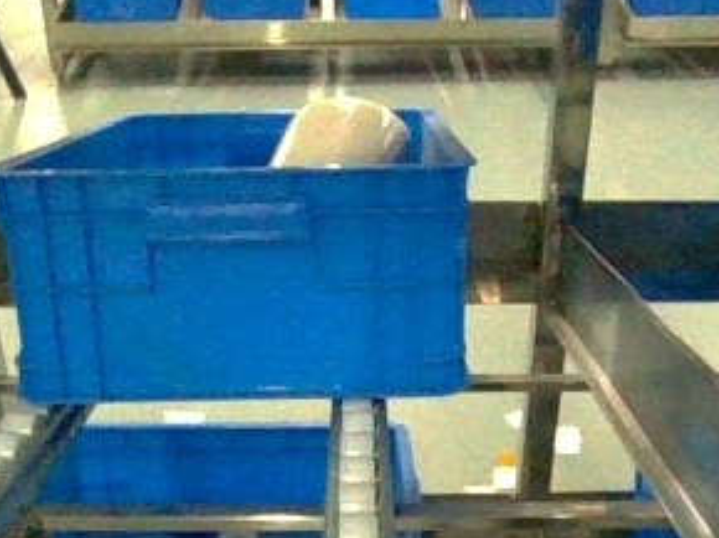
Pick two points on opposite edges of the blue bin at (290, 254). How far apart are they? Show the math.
Physical size ≈ 29.6 cm
Edge pixels: (10, 261), (464, 251)
Size in the image = sqrt((464 - 10)^2 + (261 - 251)^2) = 454 px
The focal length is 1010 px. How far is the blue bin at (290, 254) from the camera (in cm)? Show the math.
Distance = focal length * physical size / size in the image = 1010 * 29.6 / 454 = 65.9 cm
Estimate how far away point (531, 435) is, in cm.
121.1
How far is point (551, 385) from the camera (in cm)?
88.2
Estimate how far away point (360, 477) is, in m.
0.60
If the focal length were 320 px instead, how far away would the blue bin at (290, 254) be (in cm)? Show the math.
Distance = focal length * physical size / size in the image = 320 * 29.6 / 454 = 20.9 cm
